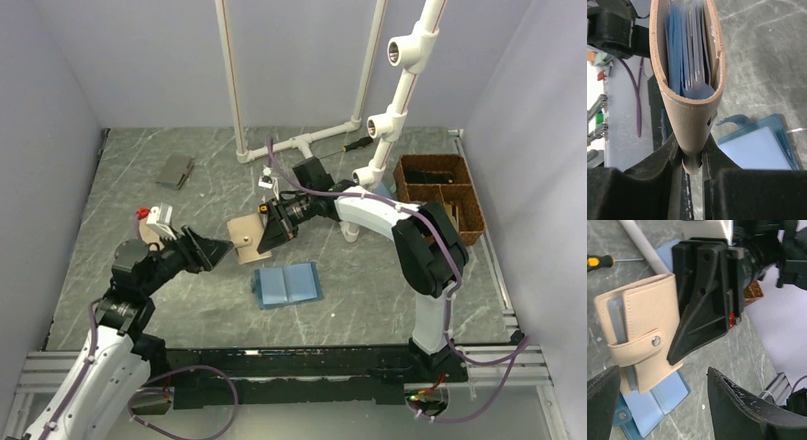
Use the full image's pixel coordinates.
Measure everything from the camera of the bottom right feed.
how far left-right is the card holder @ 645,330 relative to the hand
1.8 cm left.
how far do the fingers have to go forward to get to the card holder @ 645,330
~5.4 cm.
